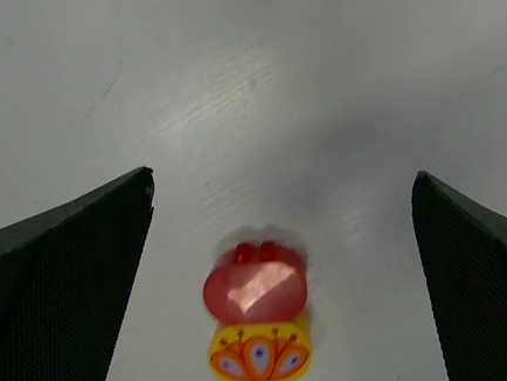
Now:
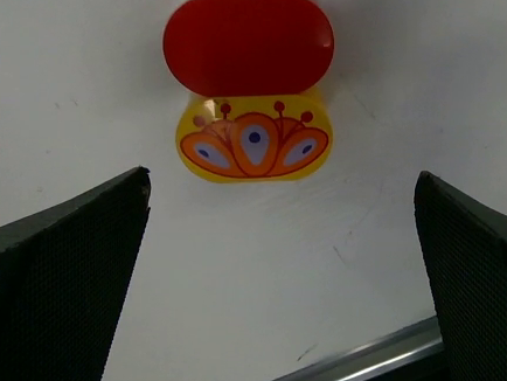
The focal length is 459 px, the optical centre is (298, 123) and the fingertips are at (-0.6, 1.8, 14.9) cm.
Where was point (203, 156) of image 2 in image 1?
[226, 366]
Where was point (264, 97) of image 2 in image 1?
[265, 324]
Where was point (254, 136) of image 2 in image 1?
[259, 351]
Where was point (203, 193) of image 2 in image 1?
out of view
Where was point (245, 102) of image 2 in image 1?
[253, 328]
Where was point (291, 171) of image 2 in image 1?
[284, 376]
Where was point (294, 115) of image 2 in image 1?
[285, 336]
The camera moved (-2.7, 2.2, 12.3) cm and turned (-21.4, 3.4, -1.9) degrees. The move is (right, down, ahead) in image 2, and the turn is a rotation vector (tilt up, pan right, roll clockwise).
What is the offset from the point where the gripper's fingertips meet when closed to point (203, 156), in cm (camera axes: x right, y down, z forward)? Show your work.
Match in image 1: (226, 366)
Lens distortion: small, but the shift is too small to rely on once the turn is undone
Estimated depth ≈ 18.5 cm
Right of the camera = (x − centre x) × depth / focal length = (203 − 298) × 18.5 / 459 = -3.8 cm
Down from the camera = (y − centre y) × depth / focal length = (156 − 123) × 18.5 / 459 = 1.3 cm
Offset = (right, down, depth) − fingertips = (-3.8, 1.3, 18.5) − (-0.6, 1.8, 14.9) = (-3.2, -0.5, 3.6) cm
Would closing now pinch that exact spot? no
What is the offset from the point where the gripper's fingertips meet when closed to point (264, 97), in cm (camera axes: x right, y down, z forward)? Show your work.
Match in image 1: (265, 324)
Lens distortion: small
Corrected for the turn = (265, 324) rotated by (21.4, -3.4, 1.9) degrees = (238, 140)
Shift in y = 140 − 97 = 43 px
Pixels from centre = 140 − 123 = 17 px
Depth = (focal length × move down − pixels from centre × move ahead) / shift = (459 × 2.2 − 17 × 12.3) / 43 = (1009.8 − 209.1) / 43 = 800.7 / 43 = 18.6 cm
Right of the camera = (x − centre x) × depth / focal length = (264 − 298) × 18.6 / 459 = -1.4 cm
Down from the camera = (y − centre y) × depth / focal length = (97 − 123) × 18.6 / 459 = -1.1 cm
Offset = (right, down, depth) − fingertips = (-1.4, -1.1, 18.6) − (-0.6, 1.8, 14.9) = (-0.8, -2.9, 3.7) cm
Would closing now pinch that exact spot? no
